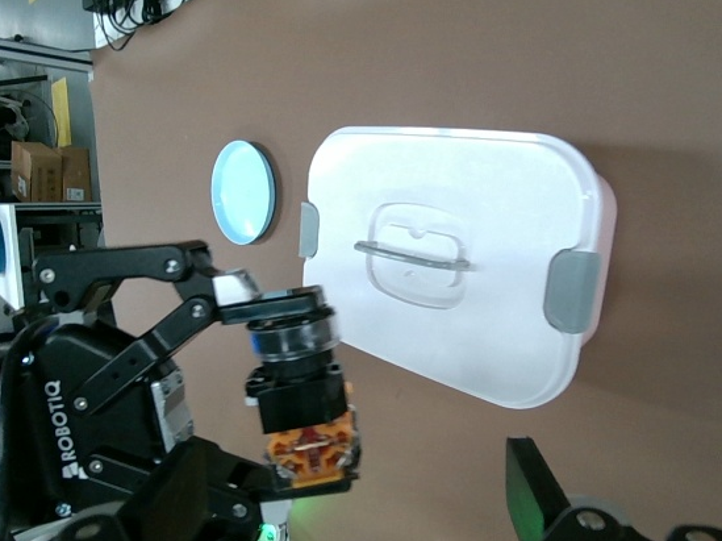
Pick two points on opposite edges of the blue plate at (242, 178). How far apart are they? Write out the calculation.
Actual span ≈ 18.0 cm
Opposite edges: (243, 141), (243, 244)
Span in pixels = 244 - 141 = 103 px
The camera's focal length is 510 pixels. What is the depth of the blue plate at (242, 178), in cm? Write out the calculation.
Depth = focal length × actual span / span in pixels = 510 × 18.0 / 103 = 89.1 cm
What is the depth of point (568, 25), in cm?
52.7
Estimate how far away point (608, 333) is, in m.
0.532
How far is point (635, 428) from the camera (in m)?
0.523
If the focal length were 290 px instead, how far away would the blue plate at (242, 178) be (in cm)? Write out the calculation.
Depth = focal length × actual span / span in pixels = 290 × 18.0 / 103 = 50.7 cm
